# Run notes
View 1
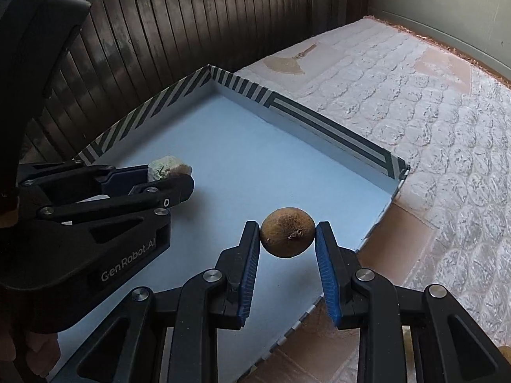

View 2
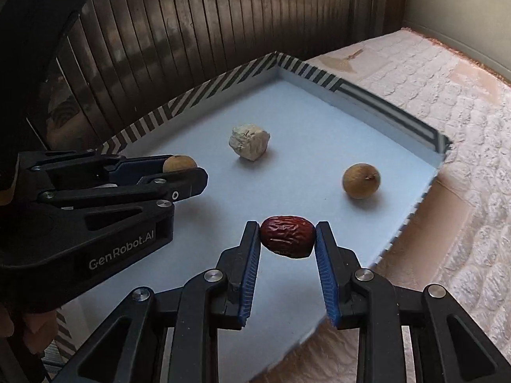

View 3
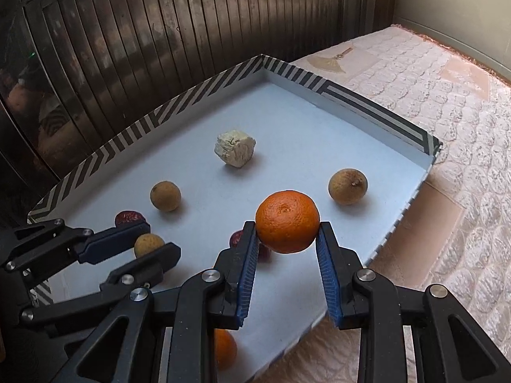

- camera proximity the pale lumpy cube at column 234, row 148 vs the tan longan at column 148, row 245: The tan longan
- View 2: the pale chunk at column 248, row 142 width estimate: 0.032 m
